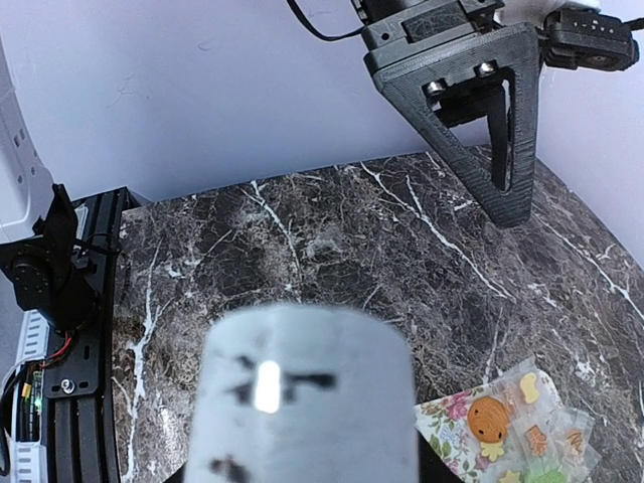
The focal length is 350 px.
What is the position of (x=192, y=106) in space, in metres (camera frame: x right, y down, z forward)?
(-0.158, -0.179, 0.412)

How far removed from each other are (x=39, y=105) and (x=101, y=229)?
198mm

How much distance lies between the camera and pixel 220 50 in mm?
371

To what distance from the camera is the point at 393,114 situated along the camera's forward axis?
1.637 ft

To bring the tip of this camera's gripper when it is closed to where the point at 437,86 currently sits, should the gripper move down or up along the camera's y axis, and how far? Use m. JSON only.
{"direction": "up", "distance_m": 0.111}

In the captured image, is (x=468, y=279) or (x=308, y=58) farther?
(x=308, y=58)

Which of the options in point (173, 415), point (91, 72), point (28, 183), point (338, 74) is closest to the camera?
point (28, 183)

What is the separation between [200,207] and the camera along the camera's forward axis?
43.3 centimetres

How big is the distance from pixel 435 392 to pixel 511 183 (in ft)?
0.729

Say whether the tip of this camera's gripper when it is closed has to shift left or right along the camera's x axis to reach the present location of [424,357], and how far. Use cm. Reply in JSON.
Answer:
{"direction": "right", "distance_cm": 10.4}

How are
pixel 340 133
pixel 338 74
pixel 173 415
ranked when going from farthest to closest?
pixel 340 133 > pixel 338 74 > pixel 173 415

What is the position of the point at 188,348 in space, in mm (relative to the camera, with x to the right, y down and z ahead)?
(-117, 100, 301)

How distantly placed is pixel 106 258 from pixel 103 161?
16.1cm

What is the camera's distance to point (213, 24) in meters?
0.345

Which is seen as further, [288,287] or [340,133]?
[340,133]

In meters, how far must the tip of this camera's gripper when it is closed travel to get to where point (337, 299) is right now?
0.250

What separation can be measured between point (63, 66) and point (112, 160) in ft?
0.510

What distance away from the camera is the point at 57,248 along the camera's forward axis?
0.223m

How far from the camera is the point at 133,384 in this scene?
0.890ft

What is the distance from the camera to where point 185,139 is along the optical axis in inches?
17.42

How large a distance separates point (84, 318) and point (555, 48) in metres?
0.435

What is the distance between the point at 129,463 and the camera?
22.2 cm

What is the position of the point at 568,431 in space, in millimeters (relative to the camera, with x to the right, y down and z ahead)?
(224, 165, 212)

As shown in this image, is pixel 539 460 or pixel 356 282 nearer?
pixel 539 460

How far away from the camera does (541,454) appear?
209 mm

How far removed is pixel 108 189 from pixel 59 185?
0.242 m

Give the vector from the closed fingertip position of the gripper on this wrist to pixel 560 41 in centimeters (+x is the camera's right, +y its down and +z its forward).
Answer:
(12.6, -15.4, 2.9)
